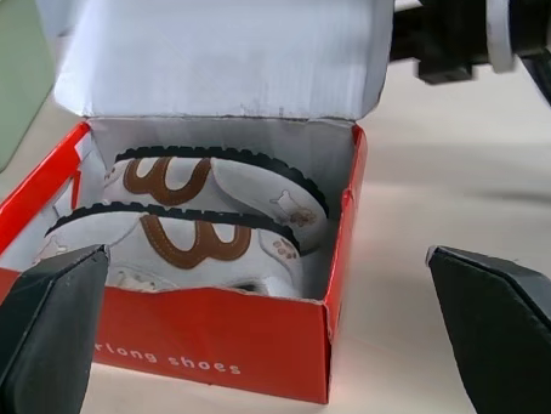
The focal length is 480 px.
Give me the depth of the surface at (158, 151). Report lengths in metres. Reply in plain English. From the lens, the surface at (158, 151) is about 0.323 metres away.
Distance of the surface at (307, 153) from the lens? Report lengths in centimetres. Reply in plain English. The depth of the surface at (307, 153) is 30.9 centimetres.
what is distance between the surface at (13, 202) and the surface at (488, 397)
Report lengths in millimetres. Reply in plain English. The distance from the surface at (13, 202) to the surface at (488, 397) is 287 millimetres.
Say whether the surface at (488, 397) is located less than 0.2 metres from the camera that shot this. yes
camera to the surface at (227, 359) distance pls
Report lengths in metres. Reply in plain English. From the lens, the surface at (227, 359) is about 0.236 metres away.
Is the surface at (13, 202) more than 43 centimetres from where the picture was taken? no
